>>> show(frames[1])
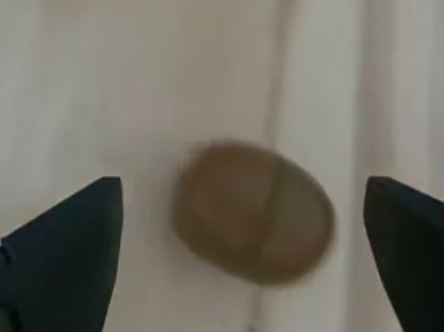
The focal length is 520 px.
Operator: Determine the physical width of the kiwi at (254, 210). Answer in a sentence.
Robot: It measures about 6.8 cm.
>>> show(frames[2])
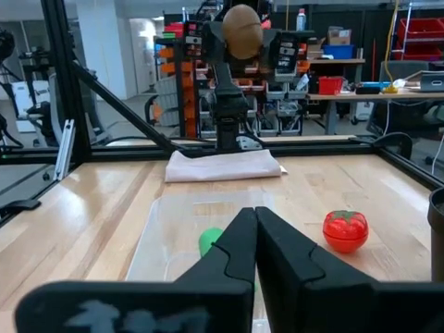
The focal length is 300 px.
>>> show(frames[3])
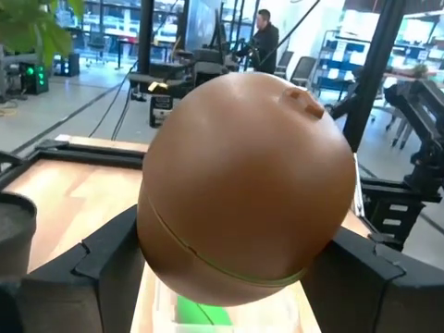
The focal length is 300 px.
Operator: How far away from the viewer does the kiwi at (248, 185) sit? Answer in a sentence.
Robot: Its depth is about 6.6 cm.
